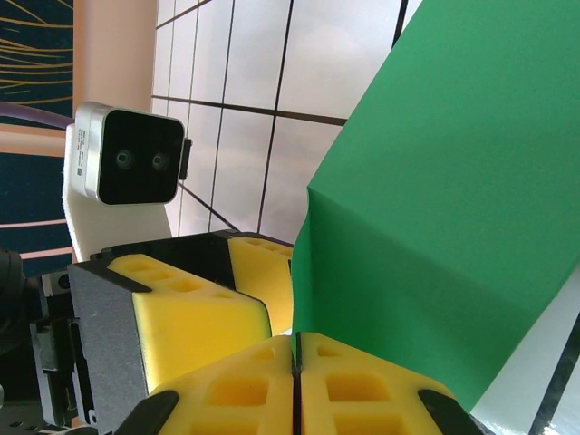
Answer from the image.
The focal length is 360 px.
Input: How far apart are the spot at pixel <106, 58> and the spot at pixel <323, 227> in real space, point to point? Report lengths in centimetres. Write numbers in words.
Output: fifty-seven centimetres
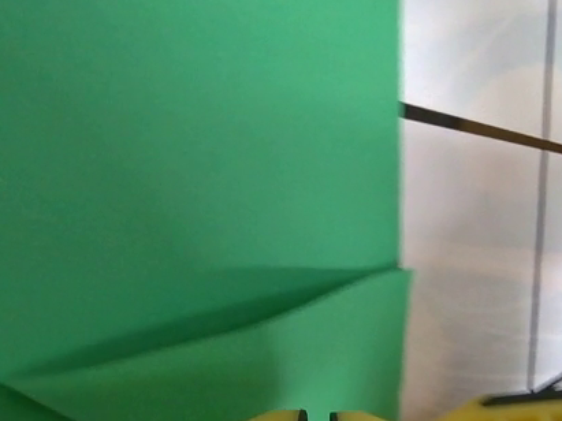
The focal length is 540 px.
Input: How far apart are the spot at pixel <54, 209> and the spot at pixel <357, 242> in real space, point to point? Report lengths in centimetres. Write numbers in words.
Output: seven centimetres
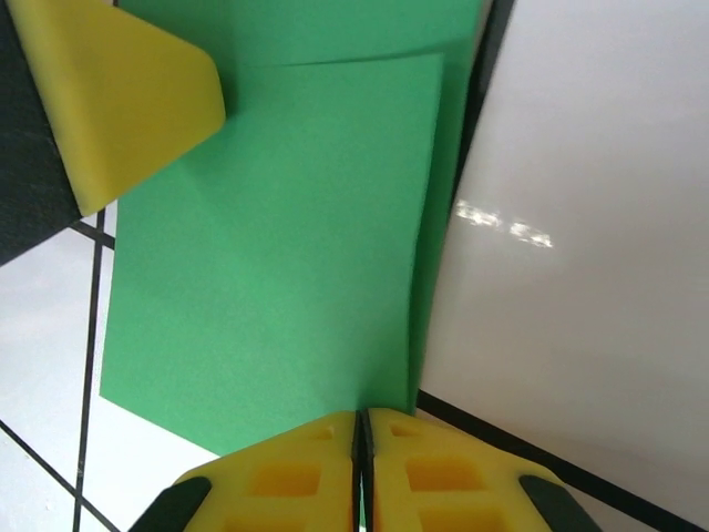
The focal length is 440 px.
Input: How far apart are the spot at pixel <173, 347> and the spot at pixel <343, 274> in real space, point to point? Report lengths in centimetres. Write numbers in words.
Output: six centimetres
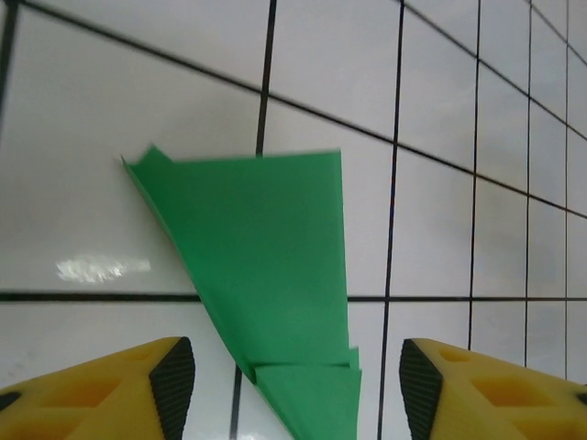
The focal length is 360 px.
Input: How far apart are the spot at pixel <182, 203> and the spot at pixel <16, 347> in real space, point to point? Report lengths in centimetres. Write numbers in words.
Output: seven centimetres
